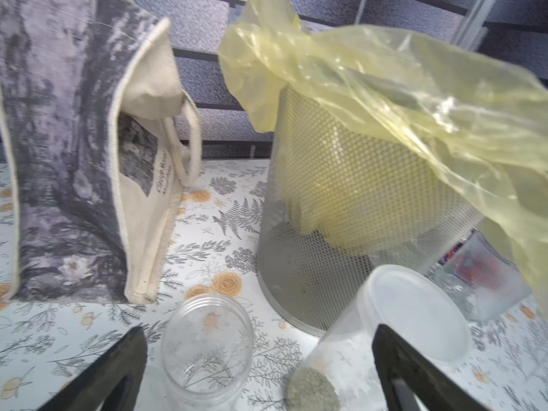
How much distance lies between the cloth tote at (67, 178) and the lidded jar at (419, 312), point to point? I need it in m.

0.316

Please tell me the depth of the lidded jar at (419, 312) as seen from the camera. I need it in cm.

14.1

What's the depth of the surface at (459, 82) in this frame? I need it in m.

0.111

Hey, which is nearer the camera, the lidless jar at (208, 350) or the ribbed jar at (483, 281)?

lidless jar

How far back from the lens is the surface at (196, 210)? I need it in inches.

16.3

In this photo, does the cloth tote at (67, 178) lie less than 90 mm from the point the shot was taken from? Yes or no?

No.

